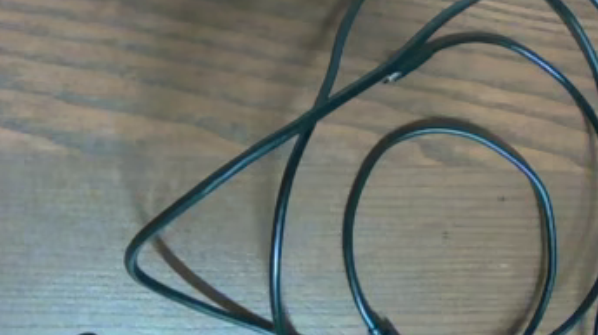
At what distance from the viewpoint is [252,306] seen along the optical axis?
270 mm

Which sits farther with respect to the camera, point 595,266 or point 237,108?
point 595,266

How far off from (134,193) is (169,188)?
15mm

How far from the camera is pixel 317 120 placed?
10.98 inches

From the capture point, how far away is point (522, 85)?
30.1 centimetres

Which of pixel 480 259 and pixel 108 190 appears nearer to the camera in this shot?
pixel 108 190

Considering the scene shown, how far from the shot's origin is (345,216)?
27.9 cm

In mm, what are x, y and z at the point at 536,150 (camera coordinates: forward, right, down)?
(300, 131, -10)

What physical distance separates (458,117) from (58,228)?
7.83 inches

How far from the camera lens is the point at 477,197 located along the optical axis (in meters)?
0.292

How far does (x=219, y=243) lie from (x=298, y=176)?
4.9cm

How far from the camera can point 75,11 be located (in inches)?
10.37

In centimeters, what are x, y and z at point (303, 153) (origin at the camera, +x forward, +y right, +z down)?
(27.7, 0.3, -0.7)

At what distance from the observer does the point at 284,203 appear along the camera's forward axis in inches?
10.67

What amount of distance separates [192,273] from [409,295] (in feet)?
0.352

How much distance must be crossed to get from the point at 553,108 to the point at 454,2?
0.268 ft

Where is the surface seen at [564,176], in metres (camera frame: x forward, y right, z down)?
(0.303, 0.149, 0.005)

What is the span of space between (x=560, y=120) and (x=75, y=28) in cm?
25.2

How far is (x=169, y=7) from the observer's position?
27.1 centimetres

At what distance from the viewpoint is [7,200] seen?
0.835 ft

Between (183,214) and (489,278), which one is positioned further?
(489,278)
